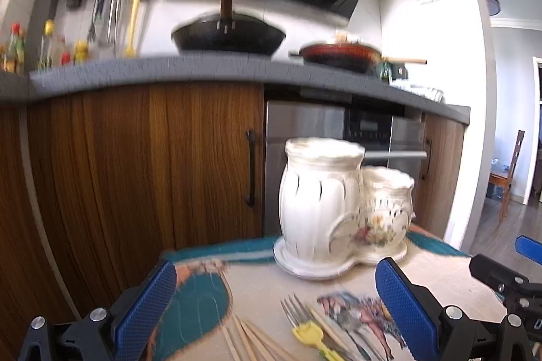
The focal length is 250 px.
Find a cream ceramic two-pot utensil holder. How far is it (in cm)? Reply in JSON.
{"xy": [320, 201], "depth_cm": 23.2}
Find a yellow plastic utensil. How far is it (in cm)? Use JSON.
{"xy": [309, 334], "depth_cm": 19.4}
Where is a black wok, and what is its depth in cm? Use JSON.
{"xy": [226, 30], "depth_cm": 52.6}
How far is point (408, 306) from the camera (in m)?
0.08
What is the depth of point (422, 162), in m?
0.76
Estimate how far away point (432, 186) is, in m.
0.85
